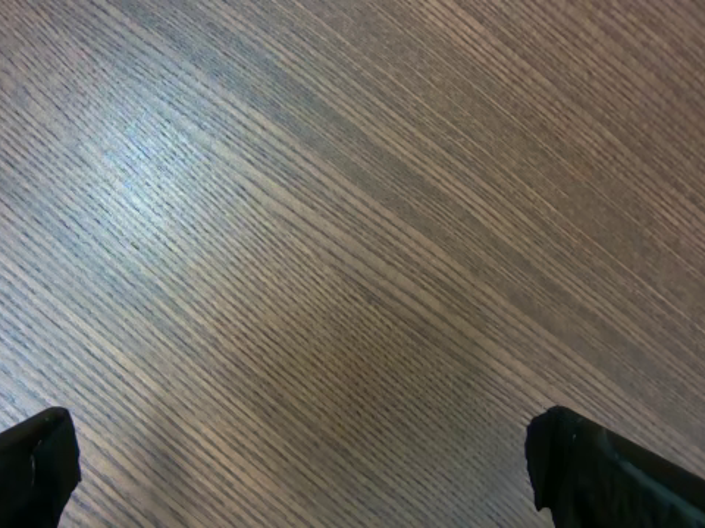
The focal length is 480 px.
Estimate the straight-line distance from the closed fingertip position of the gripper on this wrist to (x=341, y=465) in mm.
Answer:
64

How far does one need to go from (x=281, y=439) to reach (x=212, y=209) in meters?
0.08

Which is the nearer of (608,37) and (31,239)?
(31,239)

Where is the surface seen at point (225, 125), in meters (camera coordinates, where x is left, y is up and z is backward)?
(0.041, 0.045, -0.151)

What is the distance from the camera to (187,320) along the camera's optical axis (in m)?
0.14

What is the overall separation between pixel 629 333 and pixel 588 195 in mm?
50

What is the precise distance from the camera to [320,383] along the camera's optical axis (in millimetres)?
151

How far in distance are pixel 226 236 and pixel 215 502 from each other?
0.270 feet

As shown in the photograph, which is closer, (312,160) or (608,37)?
(312,160)

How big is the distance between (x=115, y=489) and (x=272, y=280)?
79 millimetres

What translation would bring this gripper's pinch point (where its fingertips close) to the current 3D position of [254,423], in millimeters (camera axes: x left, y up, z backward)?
(22, -16, -52)

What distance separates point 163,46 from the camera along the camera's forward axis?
148 mm

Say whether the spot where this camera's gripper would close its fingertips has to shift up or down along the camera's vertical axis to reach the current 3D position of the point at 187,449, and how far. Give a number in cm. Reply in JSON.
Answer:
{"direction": "down", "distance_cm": 2.3}

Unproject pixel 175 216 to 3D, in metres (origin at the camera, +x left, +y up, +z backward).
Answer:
(0.056, 0.015, -0.146)

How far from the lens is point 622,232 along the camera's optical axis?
0.18 meters

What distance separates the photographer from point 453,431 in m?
0.16

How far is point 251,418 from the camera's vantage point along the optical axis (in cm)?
14.6

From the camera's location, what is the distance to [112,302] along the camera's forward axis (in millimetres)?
140

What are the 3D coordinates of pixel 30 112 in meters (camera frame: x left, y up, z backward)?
(0.100, 0.047, -0.139)

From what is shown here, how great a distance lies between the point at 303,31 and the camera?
6.21 inches

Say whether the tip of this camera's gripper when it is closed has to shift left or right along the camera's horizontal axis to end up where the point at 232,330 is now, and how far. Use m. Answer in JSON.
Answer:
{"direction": "left", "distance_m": 0.029}

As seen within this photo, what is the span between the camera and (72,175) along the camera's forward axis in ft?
0.46

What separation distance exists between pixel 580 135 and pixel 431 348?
0.09 meters

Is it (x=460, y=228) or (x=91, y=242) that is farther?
(x=460, y=228)

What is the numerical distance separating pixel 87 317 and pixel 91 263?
0.055 feet
